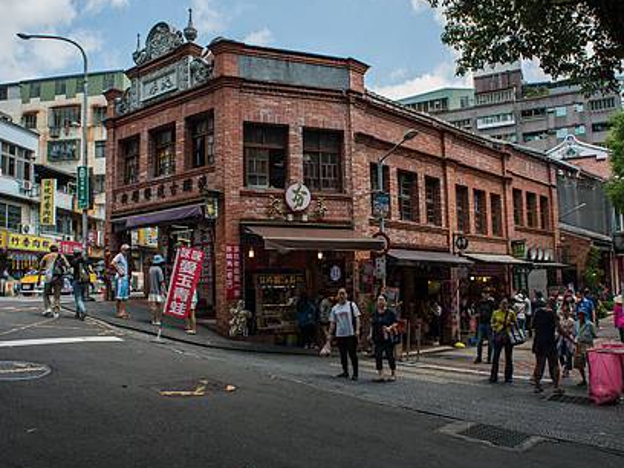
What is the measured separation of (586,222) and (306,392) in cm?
3081

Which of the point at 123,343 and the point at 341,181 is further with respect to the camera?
the point at 341,181

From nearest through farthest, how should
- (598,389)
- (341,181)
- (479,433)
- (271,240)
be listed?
(479,433) < (598,389) < (271,240) < (341,181)

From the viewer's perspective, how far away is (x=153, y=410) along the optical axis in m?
6.76

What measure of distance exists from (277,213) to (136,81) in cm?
776

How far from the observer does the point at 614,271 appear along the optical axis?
3584 centimetres

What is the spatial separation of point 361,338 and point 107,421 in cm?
1134

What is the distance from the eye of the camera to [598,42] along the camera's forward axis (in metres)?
9.79

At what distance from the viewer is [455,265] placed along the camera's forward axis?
18.8 meters

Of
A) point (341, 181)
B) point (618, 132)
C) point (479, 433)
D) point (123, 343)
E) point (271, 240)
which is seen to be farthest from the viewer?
point (618, 132)

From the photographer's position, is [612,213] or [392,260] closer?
[392,260]

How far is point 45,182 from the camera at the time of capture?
40309 millimetres

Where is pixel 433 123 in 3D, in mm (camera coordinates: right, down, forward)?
(4823, -4378, 21207)

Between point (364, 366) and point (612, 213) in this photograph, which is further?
point (612, 213)

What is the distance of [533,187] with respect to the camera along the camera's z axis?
27.7m

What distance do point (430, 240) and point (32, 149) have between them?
34.1 metres

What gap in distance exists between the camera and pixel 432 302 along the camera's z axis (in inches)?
792

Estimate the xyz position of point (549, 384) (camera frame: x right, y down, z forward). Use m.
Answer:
(5.12, 3.24, 11.28)

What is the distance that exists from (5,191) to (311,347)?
31.3 metres

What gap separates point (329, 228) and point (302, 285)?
1.98 meters

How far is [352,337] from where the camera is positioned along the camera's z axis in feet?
37.2

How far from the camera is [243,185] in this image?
15951 millimetres

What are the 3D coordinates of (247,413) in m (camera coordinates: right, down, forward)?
(-0.86, 2.37, 7.01)
